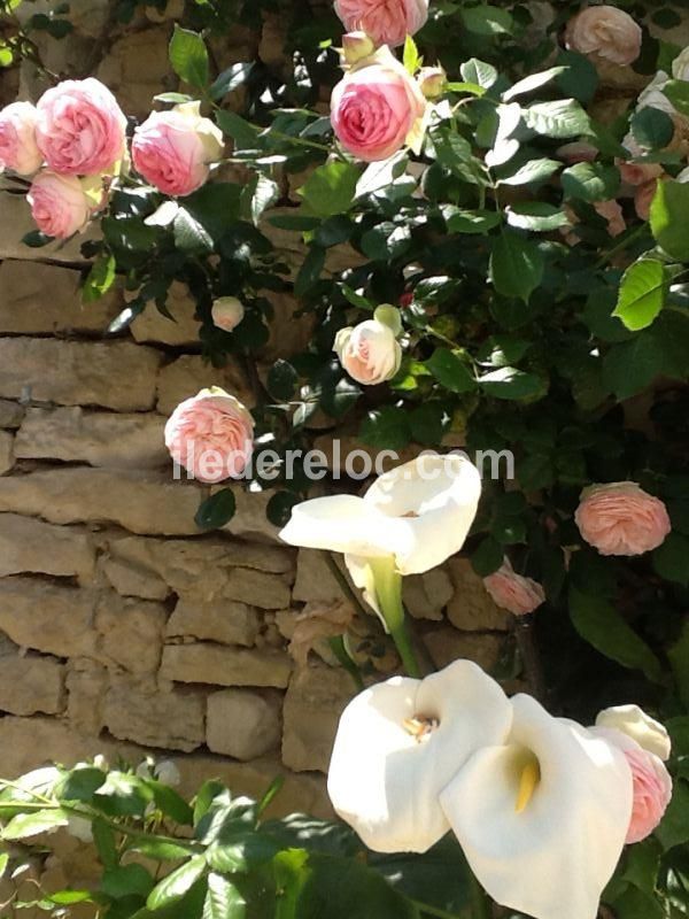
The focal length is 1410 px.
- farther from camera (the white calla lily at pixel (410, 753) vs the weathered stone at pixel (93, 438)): The weathered stone.
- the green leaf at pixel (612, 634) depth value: 1.50 metres.
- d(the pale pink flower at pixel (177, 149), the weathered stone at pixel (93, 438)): 0.54 metres.
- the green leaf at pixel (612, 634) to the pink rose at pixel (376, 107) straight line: 0.62 metres.
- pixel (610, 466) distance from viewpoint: 1.48 metres.
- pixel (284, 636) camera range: 1.74 metres.
